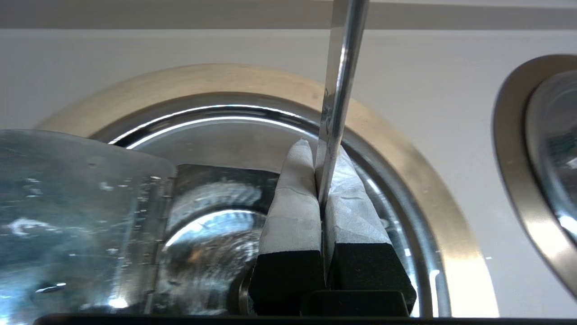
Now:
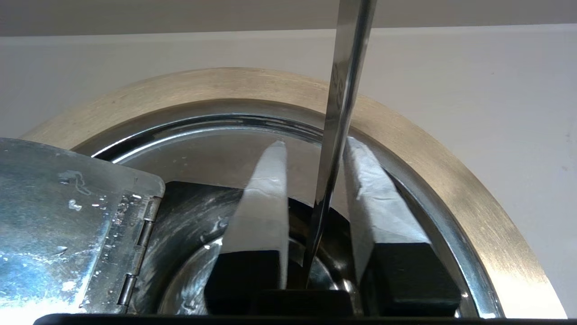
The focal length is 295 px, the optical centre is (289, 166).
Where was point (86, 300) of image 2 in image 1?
[128, 262]
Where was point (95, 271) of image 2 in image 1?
[131, 239]
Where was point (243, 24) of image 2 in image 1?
[228, 22]
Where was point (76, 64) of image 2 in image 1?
[71, 57]
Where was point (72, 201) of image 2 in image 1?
[103, 183]
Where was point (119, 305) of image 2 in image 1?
[153, 265]
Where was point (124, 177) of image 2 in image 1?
[143, 162]
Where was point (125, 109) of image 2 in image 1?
[131, 101]
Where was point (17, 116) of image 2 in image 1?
[21, 108]
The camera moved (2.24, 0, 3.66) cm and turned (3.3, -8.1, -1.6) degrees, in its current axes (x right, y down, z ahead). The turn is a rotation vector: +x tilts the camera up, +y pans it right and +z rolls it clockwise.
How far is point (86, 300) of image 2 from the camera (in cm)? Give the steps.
Match in image 1: (128, 262)
Lens distortion: small
Corrected for the turn = (128, 262) rotated by (-3.3, 8.1, 1.6) degrees = (173, 271)
Shift in x = 173 − 86 = 87 px
Pixels from centre = 173 − 289 = -116 px
Depth = (focal length × move right − pixels from centre × move ahead) / shift = (295 × 2.24 − (-116) × 3.66) / 87 = (660.8 − (-424.56)) / 87 = 1085.36 / 87 = 12.5 cm
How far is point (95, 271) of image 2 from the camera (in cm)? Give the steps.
Match in image 1: (131, 239)
Lens distortion: small
Corrected for the turn = (131, 239) rotated by (-3.3, 8.1, 1.6) degrees = (177, 248)
Shift in x = 177 − 95 = 82 px
Pixels from centre = 177 − 289 = -112 px
Depth = (focal length × move right − pixels from centre × move ahead) / shift = (295 × 2.24 − (-112) × 3.66) / 82 = (660.8 − (-409.92)) / 82 = 1070.72 / 82 = 13.1 cm
